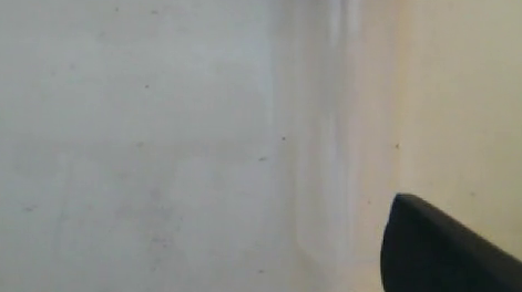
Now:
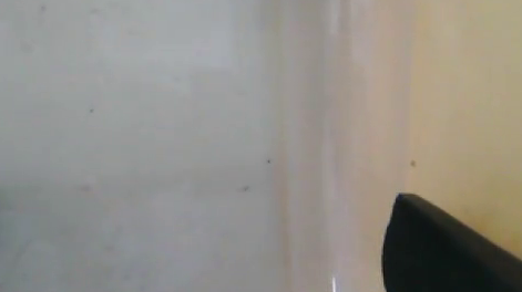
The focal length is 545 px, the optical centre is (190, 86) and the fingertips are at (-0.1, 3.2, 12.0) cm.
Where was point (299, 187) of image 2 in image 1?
[308, 160]
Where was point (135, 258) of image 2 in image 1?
[174, 204]
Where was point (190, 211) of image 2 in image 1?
[219, 172]
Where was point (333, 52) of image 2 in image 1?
[336, 56]
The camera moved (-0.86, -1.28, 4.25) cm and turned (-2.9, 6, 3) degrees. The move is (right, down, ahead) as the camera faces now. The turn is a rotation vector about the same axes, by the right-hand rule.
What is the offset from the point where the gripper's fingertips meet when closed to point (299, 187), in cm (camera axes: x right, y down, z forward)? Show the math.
Match in image 1: (308, 160)
Lens distortion: small
With the camera's turn undone = (308, 160) rotated by (2.9, -6, -3) degrees = (252, 126)
Parallax in y = 126 - 187 = -61 px
Pixels from centre = 126 - 86 = 40 px
Depth = (focal length * move down - pixels from centre * move ahead) / parallax = (545 * (-1.28) - 40 * 4.25) / (-61) = (-697.6 - 170) / (-61) = -867.6 / (-61) = 14.2 cm
Right of the camera = (x - centre x) * depth / focal length = (299 - 190) * 14.2 / 545 = 2.8 cm
Down from the camera = (y - centre y) * depth / focal length = (187 - 86) * 14.2 / 545 = 2.6 cm
From the fingertips = (right, down, depth) - fingertips = (2.8, 2.6, 14.2) - (-0.1, 3.2, 12.0) = (2.9, -0.6, 2.2) cm
Would closing now pinch that exact spot? no
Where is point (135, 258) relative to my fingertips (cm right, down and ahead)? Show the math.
Match in image 1: (174, 204)
Lens distortion: small
With the camera's turn undone = (174, 204) rotated by (2.9, -6, -3) degrees = (122, 178)
Parallax in y = 178 - 258 = -80 px
Pixels from centre = 178 - 86 = 92 px
Depth = (focal length * move down - pixels from centre * move ahead) / parallax = (545 * (-1.28) - 92 * 4.25) / (-80) = (-697.6 - 391) / (-80) = -1088.6 / (-80) = 13.6 cm
Right of the camera = (x - centre x) * depth / focal length = (135 - 190) * 13.6 / 545 = -1.4 cm
Down from the camera = (y - centre y) * depth / focal length = (258 - 86) * 13.6 / 545 = 4.3 cm
From the fingertips = (right, down, depth) - fingertips = (-1.4, 4.3, 13.6) - (-0.1, 3.2, 12.0) = (-1.3, 1.1, 1.6) cm
Would closing now pinch that exact spot? maybe
